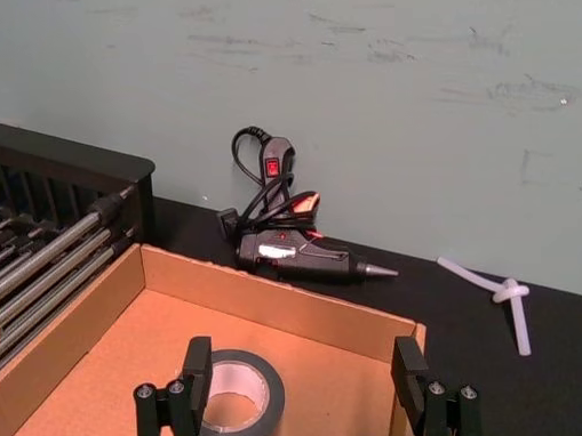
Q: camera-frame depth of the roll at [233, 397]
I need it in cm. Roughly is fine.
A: 26
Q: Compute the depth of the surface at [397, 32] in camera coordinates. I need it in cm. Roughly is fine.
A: 30
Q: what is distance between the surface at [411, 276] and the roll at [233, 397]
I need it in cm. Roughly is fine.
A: 18
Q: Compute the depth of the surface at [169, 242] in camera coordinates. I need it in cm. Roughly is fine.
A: 39
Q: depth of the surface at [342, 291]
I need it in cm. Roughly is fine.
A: 35
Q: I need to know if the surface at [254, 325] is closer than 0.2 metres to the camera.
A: Nope.
